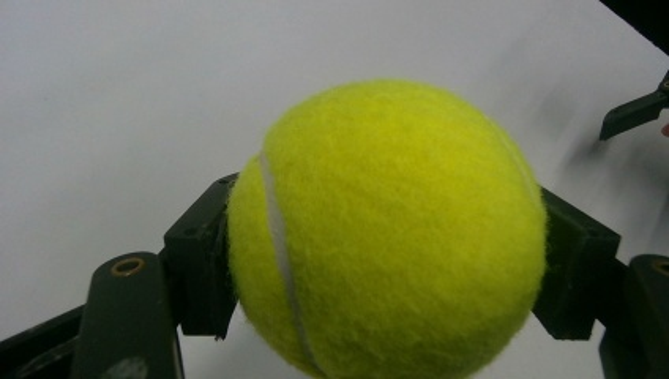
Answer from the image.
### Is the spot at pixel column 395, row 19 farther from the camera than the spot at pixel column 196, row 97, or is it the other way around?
the spot at pixel column 395, row 19

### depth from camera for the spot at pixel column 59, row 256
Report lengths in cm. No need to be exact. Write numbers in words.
seventeen centimetres

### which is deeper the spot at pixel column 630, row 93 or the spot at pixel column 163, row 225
the spot at pixel column 630, row 93

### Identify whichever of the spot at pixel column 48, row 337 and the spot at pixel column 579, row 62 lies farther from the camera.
the spot at pixel column 579, row 62

